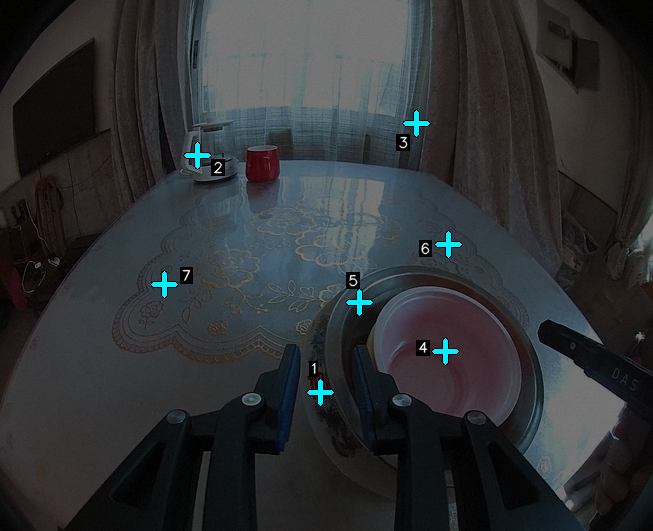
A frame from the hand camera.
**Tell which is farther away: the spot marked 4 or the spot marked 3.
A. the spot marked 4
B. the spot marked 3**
B. the spot marked 3

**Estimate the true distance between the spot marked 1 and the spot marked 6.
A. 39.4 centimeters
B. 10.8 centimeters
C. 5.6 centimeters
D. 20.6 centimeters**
A. 39.4 centimeters

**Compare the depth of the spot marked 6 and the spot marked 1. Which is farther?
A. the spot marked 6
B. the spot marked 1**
A. the spot marked 6

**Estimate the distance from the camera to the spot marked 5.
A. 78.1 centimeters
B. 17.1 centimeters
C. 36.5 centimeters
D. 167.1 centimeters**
B. 17.1 centimeters

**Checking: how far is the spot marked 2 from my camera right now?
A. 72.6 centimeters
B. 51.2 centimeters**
B. 51.2 centimeters

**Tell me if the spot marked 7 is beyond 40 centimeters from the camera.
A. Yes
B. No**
B. No

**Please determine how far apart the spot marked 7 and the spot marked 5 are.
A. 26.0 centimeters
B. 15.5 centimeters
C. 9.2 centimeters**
A. 26.0 centimeters

